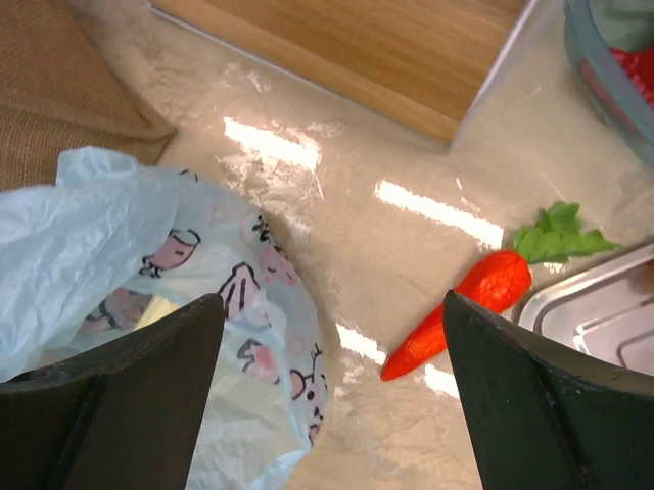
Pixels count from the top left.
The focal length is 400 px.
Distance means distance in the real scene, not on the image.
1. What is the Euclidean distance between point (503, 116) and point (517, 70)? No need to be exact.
4cm
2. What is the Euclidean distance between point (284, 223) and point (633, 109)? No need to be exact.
25cm
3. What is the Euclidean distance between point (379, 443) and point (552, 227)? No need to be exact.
23cm
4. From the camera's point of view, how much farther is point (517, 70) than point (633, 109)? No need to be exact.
8cm
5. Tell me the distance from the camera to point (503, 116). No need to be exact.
32cm
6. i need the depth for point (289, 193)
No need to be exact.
34cm
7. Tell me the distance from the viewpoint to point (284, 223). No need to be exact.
35cm
